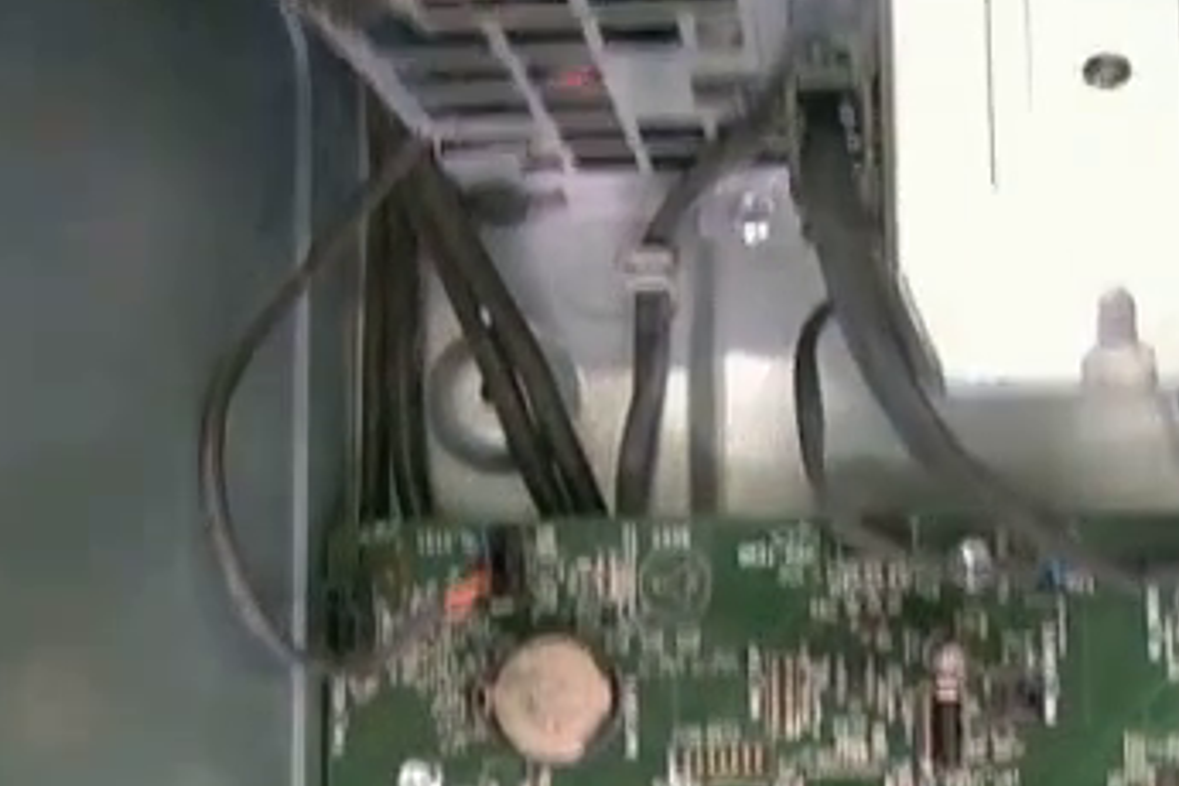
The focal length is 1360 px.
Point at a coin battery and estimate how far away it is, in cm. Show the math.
Location: (545, 695)
Edge pixels: (510, 741), (597, 654)
Apparent size = sqrt((597 - 510)^2 + (741 - 654)^2) = 123 px
Real size: about 2.1 cm
Depth = focal length * real size / apparent size = 1360 * 2.1 / 123 = 23.2 cm
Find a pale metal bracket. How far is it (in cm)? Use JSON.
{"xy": [1112, 87], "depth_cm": 15.2}
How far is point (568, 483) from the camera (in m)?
0.244
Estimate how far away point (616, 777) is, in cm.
23.0
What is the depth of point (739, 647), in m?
0.231
